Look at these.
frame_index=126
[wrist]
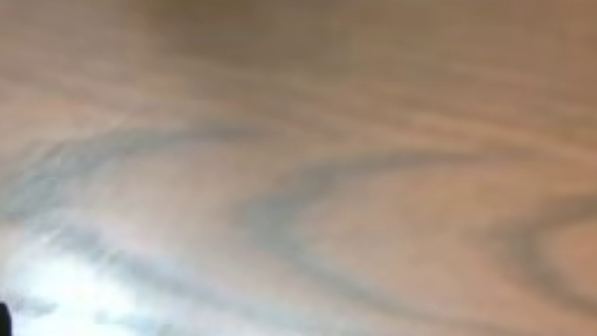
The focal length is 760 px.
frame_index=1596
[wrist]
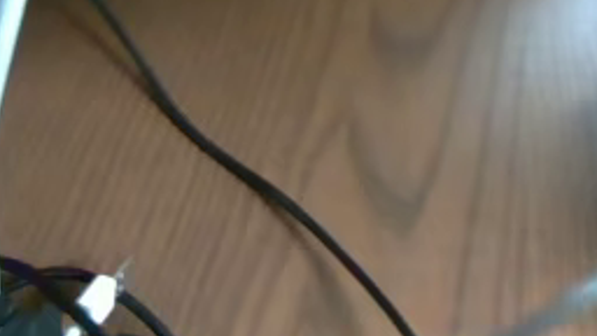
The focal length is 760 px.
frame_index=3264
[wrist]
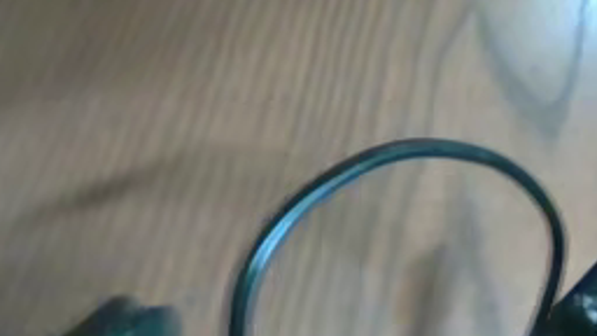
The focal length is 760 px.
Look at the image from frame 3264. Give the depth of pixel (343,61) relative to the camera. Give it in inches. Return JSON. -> {"answer_in": 10.6}
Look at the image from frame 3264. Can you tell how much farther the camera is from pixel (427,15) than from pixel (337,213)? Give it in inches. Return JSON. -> {"answer_in": 2.0}
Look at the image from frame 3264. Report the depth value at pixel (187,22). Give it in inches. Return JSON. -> {"answer_in": 10.1}
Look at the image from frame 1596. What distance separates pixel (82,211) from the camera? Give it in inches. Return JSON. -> {"answer_in": 11.9}
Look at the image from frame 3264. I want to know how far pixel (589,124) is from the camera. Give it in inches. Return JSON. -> {"answer_in": 11.5}
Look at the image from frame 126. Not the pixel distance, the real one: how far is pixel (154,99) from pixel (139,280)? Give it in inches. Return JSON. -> {"answer_in": 2.8}
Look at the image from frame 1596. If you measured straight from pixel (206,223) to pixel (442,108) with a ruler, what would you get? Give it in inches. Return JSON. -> {"answer_in": 5.6}
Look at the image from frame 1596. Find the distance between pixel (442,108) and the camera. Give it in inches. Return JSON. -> {"answer_in": 15.2}
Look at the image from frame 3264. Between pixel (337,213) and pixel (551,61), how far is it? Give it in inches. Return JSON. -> {"answer_in": 4.9}
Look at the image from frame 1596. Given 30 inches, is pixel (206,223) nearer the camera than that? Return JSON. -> {"answer": true}
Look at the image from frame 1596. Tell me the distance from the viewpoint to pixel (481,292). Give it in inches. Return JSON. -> {"answer_in": 13.3}
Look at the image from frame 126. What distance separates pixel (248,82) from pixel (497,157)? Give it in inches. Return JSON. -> {"answer_in": 4.4}
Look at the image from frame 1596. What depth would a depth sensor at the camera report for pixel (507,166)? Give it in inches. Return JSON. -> {"answer_in": 14.9}
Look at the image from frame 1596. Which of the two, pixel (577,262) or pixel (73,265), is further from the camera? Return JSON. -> {"answer": "pixel (577,262)"}
